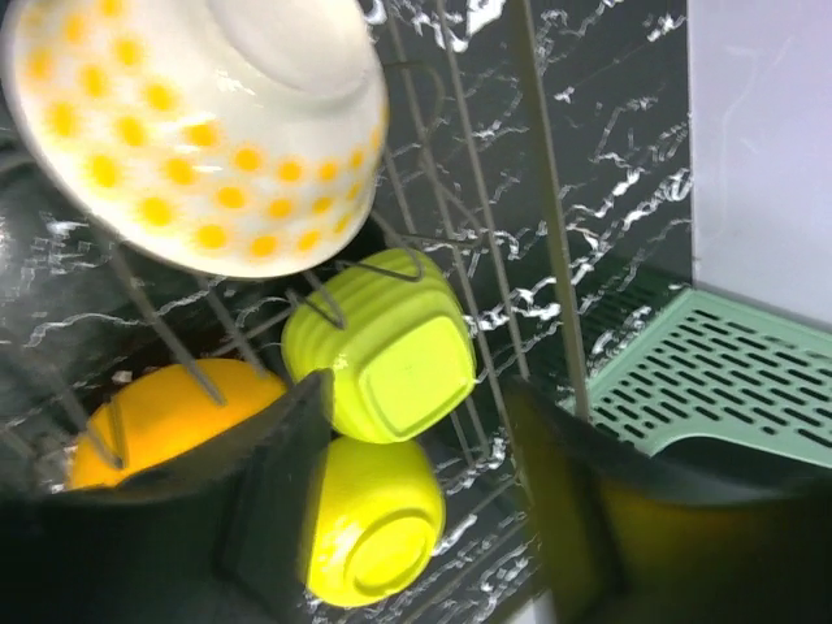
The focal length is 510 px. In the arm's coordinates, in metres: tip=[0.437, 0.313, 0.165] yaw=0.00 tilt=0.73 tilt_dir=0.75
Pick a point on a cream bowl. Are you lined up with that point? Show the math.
Cream bowl: pixel (195, 130)
Spot straight below the gripper: (260, 263)
Offset right in the picture ~ -0.042 m
Offset up in the picture ~ 0.070 m
Picture right, in the arm's axes = (cos(yaw), sin(yaw)) = (cos(0.00), sin(0.00)) = (1.000, 0.000)
Picture up, in the arm's axes = (-sin(yaw), cos(yaw)) = (0.000, 1.000)
Move = offset right * picture right + offset up * picture up = -0.042 * (1.000, 0.000) + 0.070 * (0.000, 1.000) = (-0.042, 0.070) m
Goal = tip + move = (0.437, 0.313) + (-0.042, 0.070) = (0.395, 0.383) m
Distance to move = sqrt((-0.042)**2 + 0.070**2) = 0.082 m
Lined up (within 0.02 m)? 0.082 >= 0.02, so no
